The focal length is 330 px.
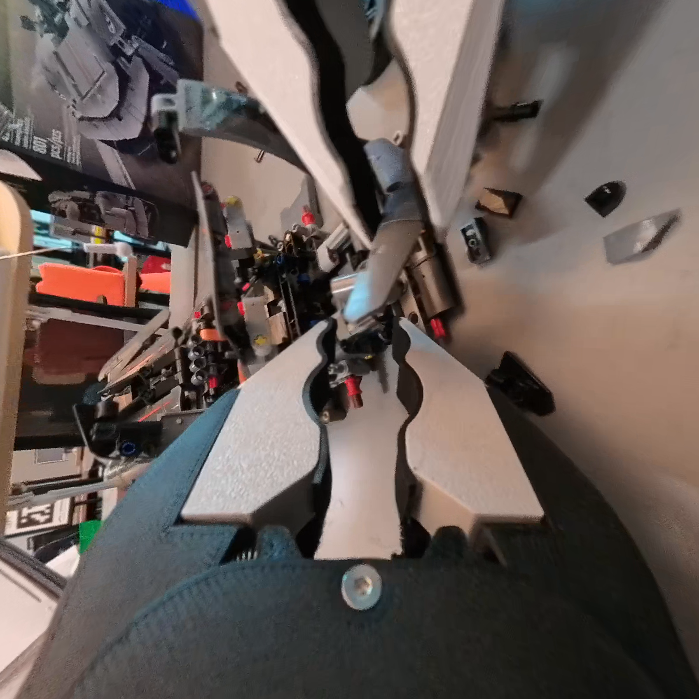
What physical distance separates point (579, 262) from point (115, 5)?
63.7 centimetres

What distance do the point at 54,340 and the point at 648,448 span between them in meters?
1.73

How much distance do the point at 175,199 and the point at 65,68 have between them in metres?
0.16

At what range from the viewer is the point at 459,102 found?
0.07 metres

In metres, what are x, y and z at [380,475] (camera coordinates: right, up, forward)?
(0.016, -0.064, 0.165)

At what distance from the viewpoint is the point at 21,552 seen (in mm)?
176

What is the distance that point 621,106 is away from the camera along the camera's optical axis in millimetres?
96

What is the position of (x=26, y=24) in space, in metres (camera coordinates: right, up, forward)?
(-0.344, 0.348, 0.381)

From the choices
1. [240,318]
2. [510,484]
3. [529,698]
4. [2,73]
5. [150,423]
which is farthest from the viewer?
[2,73]

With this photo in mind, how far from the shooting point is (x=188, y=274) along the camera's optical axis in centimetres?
50.2

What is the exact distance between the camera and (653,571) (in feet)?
0.27

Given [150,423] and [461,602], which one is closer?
[461,602]

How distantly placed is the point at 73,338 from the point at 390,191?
162.0 cm

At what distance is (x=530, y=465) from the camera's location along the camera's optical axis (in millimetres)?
69

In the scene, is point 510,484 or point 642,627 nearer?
point 642,627

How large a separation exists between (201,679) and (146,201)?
0.52 m

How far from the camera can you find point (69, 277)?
4.735 feet

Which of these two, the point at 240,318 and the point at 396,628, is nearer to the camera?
the point at 396,628

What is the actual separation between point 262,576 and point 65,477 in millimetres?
3525

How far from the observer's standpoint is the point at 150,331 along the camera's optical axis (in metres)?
0.25

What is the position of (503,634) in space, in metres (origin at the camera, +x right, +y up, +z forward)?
(0.021, -0.038, 0.043)

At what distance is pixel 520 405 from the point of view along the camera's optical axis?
10.9cm

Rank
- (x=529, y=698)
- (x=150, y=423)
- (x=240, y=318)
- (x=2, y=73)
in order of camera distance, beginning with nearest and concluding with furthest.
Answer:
(x=529, y=698) → (x=240, y=318) → (x=150, y=423) → (x=2, y=73)
